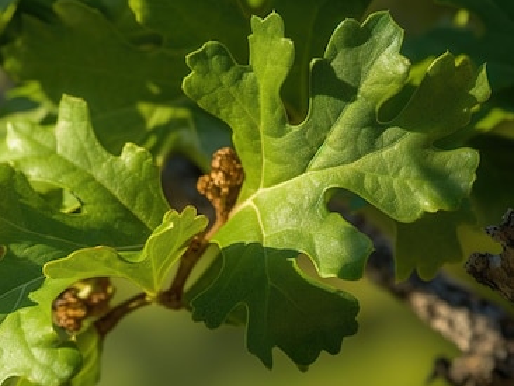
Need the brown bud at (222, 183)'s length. 0.5 in.
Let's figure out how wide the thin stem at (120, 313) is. My estimate is 0.1 in.
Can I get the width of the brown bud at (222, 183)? Approximately 0.3 in.
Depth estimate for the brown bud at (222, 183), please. Maybe 12.0 in.
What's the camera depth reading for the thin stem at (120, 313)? Somewhere near 12.8 in.
